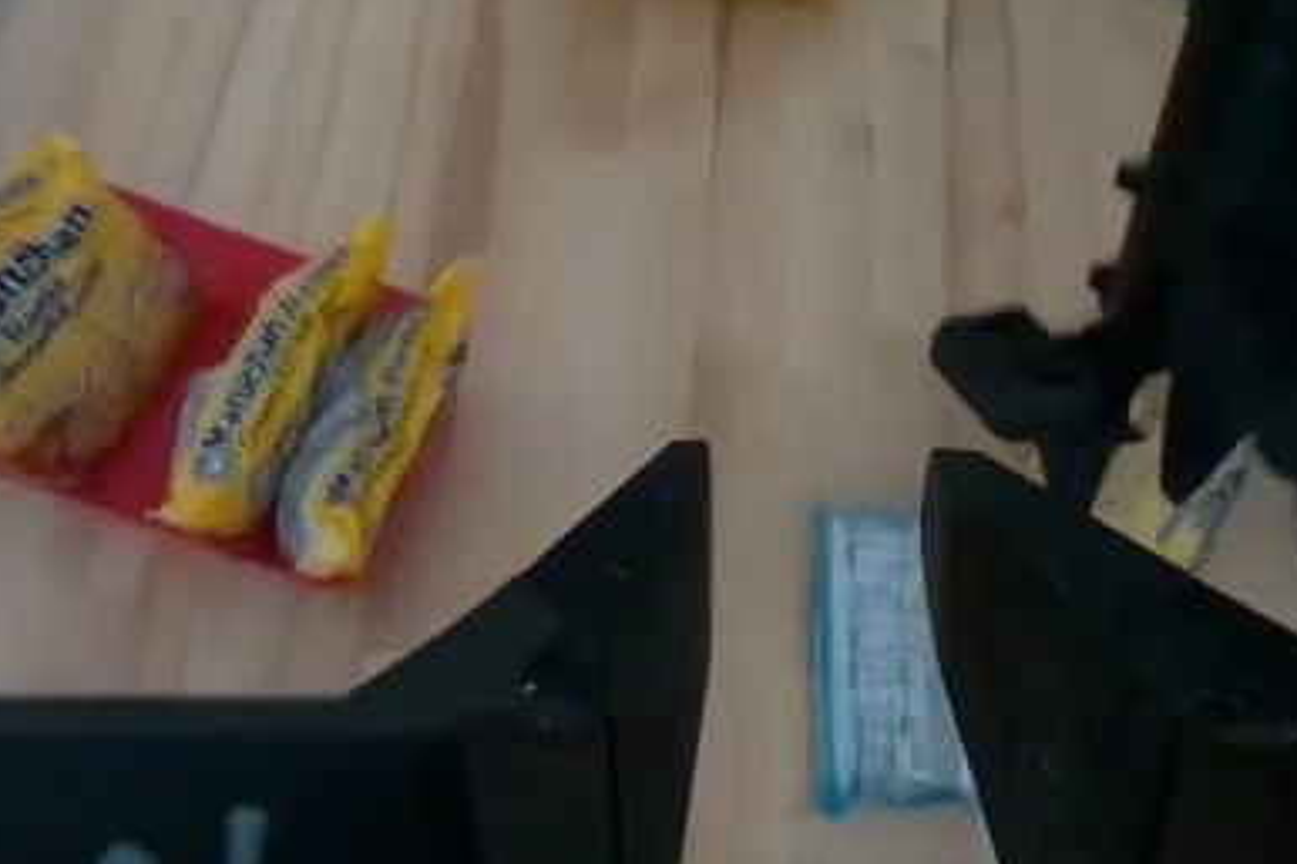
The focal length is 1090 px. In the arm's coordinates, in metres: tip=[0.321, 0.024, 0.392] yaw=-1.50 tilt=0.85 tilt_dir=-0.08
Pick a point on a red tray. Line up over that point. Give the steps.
Red tray: pixel (156, 351)
Spot straight below the gripper: (607, 792)
Error right in the picture: about -0.201 m
Error up in the picture: about 0.164 m
Picture right, in the arm's axes = (cos(yaw), sin(yaw)) = (cos(-1.50), sin(-1.50)) = (0.071, -0.997)
Picture up, in the arm's axes = (-sin(yaw), cos(yaw)) = (0.997, 0.071)
Move = error right * picture right + error up * picture up = -0.201 * (0.071, -0.997) + 0.164 * (0.997, 0.071) = (0.149, 0.212) m
Target = tip + move = (0.321, 0.024) + (0.149, 0.212) = (0.470, 0.236) m
Length of the move = sqrt(0.149^2 + 0.212^2) = 0.259 m
Already lined up (within 0.02 m)? 0.259 >= 0.02, so no
